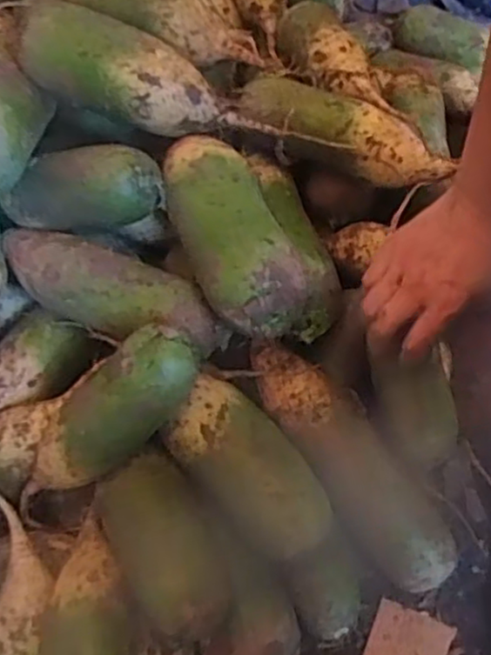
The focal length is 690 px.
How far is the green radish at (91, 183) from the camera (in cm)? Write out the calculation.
Edges: (0, 199), (163, 186)
Real size ≈ 13.3 cm
Size in pixels = √((163 - 0)² + (199 - 186)²) = 164 px
Depth = focal length × real size / size in pixels = 690 × 13.3 / 164 = 56.0 cm
